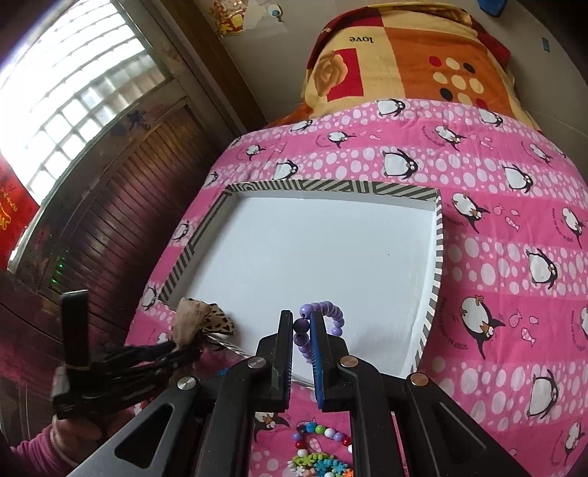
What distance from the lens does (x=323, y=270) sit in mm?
251

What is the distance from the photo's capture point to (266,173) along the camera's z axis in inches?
15.48

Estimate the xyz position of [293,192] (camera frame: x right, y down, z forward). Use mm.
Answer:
(-4, -99, 320)

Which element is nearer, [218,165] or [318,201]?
[318,201]

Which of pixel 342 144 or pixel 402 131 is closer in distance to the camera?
pixel 402 131

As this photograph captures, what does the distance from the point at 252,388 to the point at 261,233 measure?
26.6cm

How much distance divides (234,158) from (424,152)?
38.3 centimetres

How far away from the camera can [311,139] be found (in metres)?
0.382

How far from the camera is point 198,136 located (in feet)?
1.834

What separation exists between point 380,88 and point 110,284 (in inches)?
28.18

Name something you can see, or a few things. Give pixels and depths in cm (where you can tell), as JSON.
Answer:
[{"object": "wooden wall", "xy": [121, 206], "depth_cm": 40.4}, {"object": "blanket", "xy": [515, 257]}, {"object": "orange-yellow quilt", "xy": [404, 62]}, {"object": "purple bead bracelet", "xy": [333, 316]}]

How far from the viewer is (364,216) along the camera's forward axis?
267mm

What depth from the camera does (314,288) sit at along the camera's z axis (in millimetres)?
243

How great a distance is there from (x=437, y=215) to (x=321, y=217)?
0.483 ft

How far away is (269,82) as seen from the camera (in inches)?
23.11

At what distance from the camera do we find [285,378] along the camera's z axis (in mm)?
74

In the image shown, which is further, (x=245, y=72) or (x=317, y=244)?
(x=245, y=72)

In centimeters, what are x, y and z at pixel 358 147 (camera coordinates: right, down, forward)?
(10.0, -17.9, 31.8)
